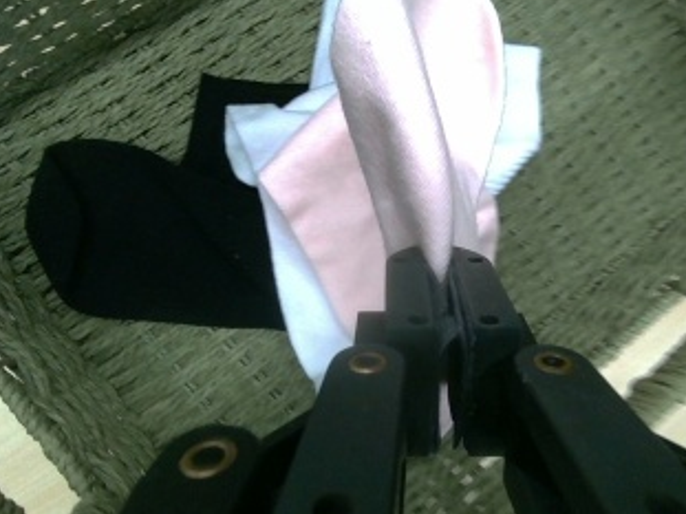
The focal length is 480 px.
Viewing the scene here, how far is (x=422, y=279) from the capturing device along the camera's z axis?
9.7cm

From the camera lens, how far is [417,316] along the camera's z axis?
83mm

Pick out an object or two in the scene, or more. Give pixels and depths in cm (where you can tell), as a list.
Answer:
- black sock [131, 234]: 22.5 cm
- pink sock [406, 135]
- pale white-blue sock [263, 135]: 21.2 cm

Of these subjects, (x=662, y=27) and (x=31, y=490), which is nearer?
(x=31, y=490)

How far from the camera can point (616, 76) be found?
26.3cm

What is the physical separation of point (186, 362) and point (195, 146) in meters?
0.103

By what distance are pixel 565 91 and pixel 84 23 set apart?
24.4cm

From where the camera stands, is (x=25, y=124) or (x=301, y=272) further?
(x=25, y=124)

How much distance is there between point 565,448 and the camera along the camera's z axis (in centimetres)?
5.3

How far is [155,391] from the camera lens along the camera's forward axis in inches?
9.25

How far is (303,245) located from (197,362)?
0.084 m

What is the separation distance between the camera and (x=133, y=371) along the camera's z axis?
0.767 ft

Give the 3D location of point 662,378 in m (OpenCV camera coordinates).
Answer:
(0.104, 0.039, 0.145)

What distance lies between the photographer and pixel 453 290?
0.097 metres

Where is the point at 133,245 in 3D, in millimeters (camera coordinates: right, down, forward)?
(-94, -5, 225)

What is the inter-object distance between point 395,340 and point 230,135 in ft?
0.562

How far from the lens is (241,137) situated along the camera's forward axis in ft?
0.701

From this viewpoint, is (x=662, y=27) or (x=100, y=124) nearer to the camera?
(x=100, y=124)
